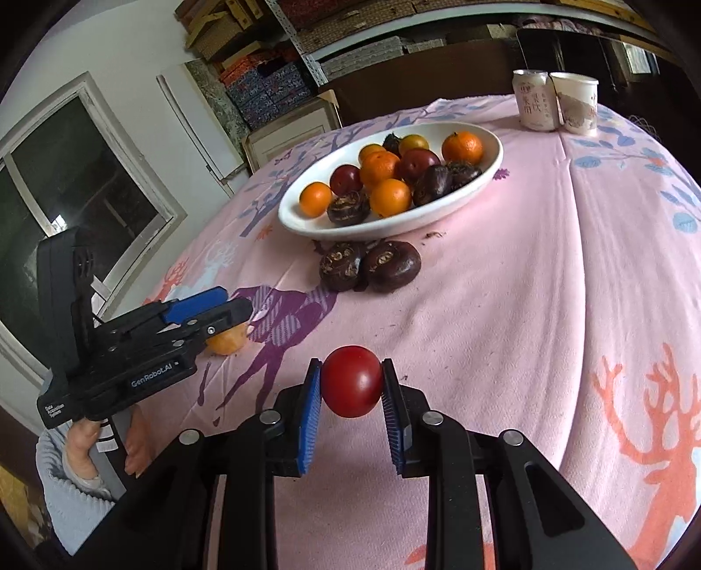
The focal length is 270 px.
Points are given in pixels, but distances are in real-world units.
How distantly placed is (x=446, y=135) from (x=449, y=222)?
0.567 ft

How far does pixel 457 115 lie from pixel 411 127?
144 mm

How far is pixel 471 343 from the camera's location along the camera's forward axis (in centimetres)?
14.0

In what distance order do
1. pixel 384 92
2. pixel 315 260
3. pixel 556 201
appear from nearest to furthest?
pixel 556 201 → pixel 315 260 → pixel 384 92

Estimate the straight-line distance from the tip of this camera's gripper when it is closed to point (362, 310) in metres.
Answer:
0.069

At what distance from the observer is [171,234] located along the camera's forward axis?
1.113 meters

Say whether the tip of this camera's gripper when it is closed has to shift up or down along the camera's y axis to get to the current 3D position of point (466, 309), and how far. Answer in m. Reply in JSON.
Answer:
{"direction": "up", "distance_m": 0.030}

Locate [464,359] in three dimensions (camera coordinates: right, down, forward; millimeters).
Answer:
(61, 33, 136)

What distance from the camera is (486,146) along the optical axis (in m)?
0.222

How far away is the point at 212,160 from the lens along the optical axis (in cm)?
122.9

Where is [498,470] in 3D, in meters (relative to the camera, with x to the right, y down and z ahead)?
(0.041, 0.048, 0.057)

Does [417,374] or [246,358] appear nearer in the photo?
[417,374]

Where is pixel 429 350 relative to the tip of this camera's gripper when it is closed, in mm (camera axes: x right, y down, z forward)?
(43, -7, 21)

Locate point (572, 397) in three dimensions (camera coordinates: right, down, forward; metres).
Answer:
(0.106, 0.047, 0.091)

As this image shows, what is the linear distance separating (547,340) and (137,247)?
1.546 m

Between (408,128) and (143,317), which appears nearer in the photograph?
(143,317)

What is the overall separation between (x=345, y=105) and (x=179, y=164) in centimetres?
89.9

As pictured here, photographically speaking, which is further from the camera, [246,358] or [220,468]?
[246,358]

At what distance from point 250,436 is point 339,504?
79 millimetres

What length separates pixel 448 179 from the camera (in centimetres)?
18.8

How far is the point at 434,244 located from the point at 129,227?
5.421ft

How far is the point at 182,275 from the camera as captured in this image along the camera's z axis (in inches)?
15.61

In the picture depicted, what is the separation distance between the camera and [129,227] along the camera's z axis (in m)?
1.106

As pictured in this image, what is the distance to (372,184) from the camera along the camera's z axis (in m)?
0.255

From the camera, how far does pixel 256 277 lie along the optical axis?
285 millimetres

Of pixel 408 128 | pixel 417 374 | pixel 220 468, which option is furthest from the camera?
pixel 408 128

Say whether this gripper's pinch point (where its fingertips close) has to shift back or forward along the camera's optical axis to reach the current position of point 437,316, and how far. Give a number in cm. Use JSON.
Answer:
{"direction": "forward", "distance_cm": 3.3}
